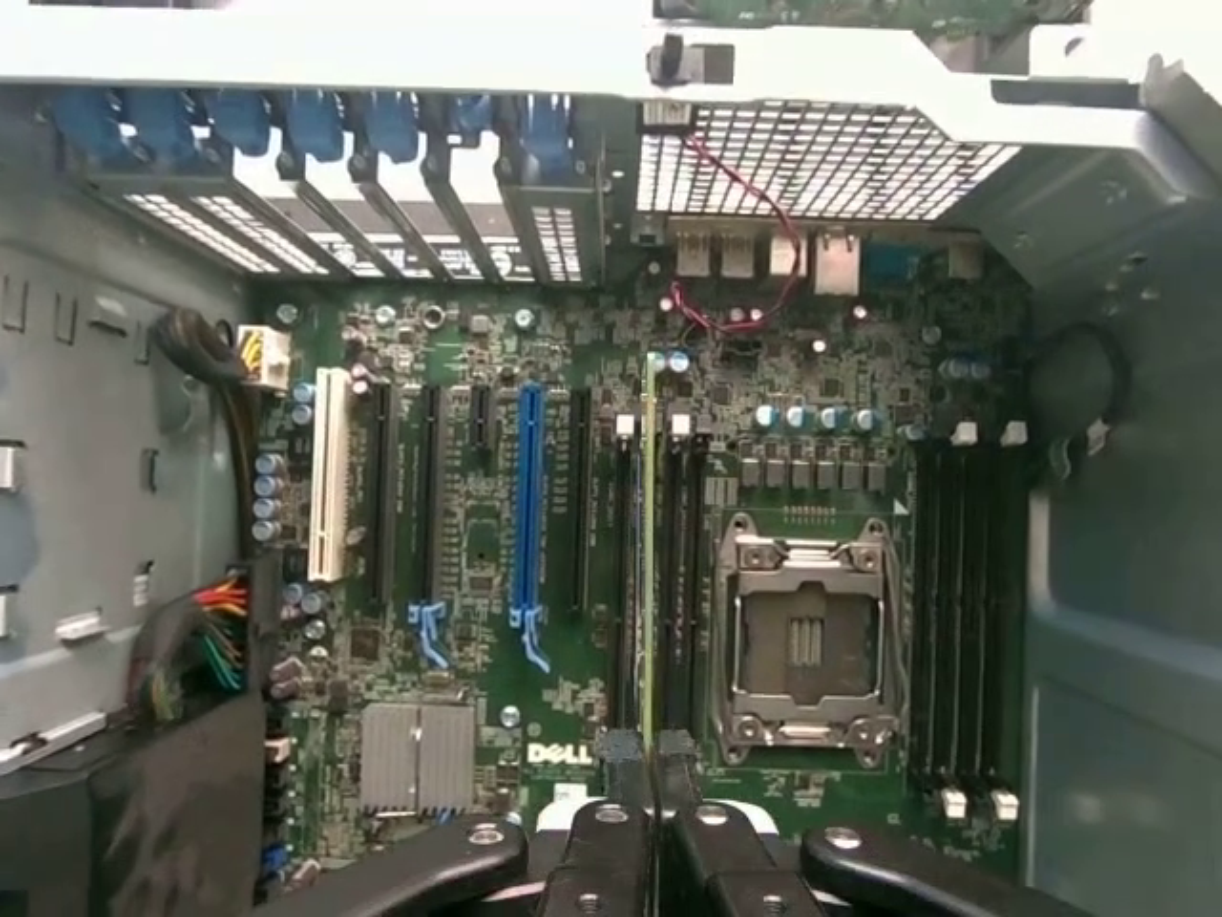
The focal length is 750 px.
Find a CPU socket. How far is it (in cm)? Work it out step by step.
Location: (804, 677)
Opposite edges: (803, 746), (809, 539)
Apparent size = √((809 - 803)² + (746 - 539)²) = 207 px
True size ≈ 8.4 cm
Depth = focal length · true size / apparent size = 750 · 8.4 / 207 = 30.4 cm
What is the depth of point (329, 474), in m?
0.302
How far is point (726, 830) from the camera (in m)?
0.095
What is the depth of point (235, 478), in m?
0.312
